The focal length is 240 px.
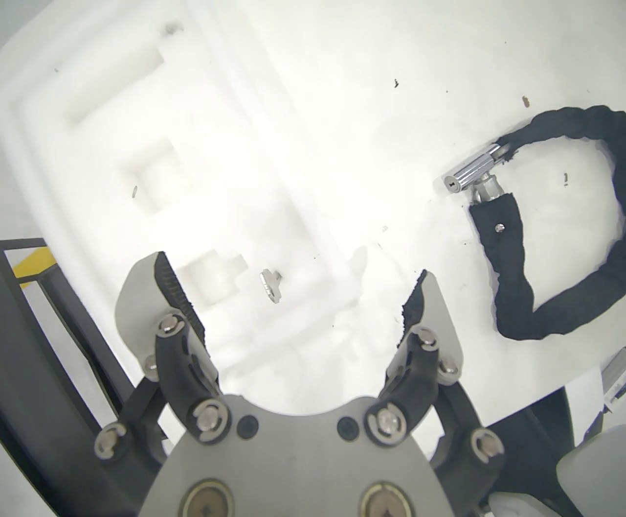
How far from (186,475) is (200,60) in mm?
220

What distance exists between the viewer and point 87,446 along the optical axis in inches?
19.46

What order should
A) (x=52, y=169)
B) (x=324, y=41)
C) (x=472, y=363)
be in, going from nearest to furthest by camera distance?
(x=52, y=169)
(x=324, y=41)
(x=472, y=363)

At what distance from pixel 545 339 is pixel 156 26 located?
1.434ft

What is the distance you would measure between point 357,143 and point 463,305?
0.18 metres

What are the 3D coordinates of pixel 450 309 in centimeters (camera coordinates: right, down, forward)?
(14.4, 4.5, 21.8)

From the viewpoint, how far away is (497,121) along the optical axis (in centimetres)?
19.5

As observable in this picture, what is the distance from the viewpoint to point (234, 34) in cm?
18.8

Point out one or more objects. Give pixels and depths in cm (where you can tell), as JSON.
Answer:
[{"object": "cylinder", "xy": [472, 173], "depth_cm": 18.7}, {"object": "small metal key", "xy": [270, 285], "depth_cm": 17.7}, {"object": "chain lock", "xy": [508, 274]}, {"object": "foam tray", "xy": [98, 147], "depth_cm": 16.8}]

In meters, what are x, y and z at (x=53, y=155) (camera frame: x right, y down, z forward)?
(-0.191, -0.083, 0.166)

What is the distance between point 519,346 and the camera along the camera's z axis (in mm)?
222

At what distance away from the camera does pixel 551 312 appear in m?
0.20

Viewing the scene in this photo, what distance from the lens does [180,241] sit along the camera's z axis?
177 millimetres

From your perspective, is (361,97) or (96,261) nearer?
(96,261)

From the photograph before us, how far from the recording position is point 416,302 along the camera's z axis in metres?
0.11

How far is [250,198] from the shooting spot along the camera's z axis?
17.0cm

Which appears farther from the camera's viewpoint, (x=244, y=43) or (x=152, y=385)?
(x=244, y=43)

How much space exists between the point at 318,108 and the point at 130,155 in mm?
155
